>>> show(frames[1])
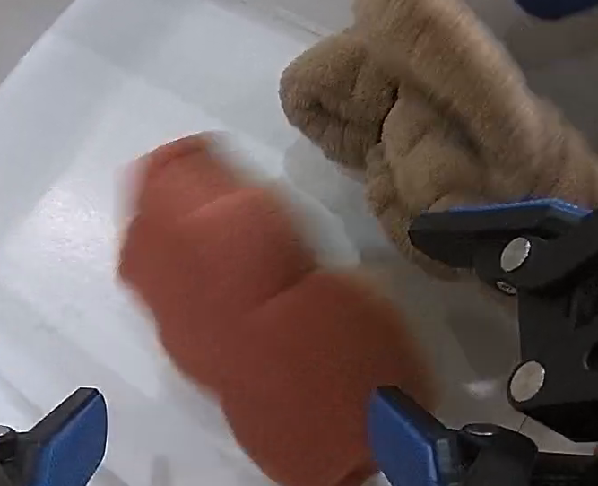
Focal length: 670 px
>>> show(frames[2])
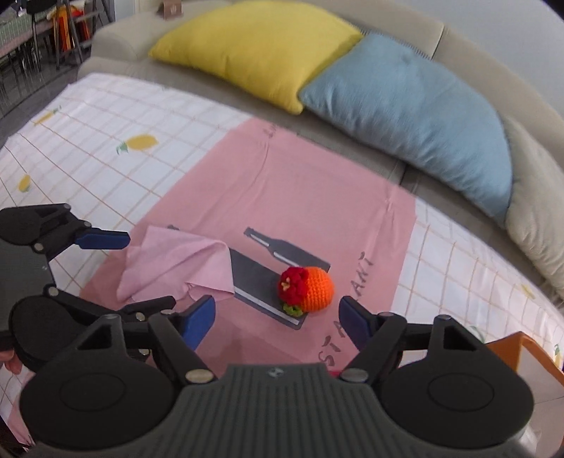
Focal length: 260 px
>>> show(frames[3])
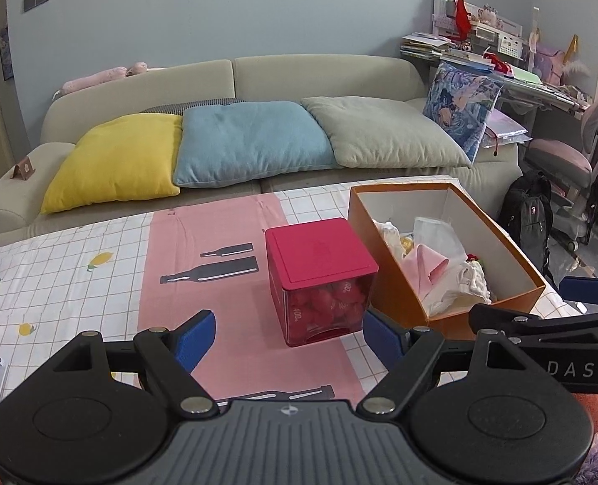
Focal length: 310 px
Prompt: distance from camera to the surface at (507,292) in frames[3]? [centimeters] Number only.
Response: 40.9

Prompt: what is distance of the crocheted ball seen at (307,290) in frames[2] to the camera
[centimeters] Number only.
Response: 22.1

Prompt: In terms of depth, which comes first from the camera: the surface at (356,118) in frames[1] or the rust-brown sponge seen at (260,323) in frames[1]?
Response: rust-brown sponge seen at (260,323) in frames[1]

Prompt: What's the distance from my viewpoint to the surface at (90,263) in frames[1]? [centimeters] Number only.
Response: 27.1

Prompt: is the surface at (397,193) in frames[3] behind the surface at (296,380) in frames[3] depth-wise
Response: yes

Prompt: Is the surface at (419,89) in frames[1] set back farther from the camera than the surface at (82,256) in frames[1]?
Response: no

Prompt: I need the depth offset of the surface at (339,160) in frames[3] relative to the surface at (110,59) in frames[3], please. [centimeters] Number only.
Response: -35.5

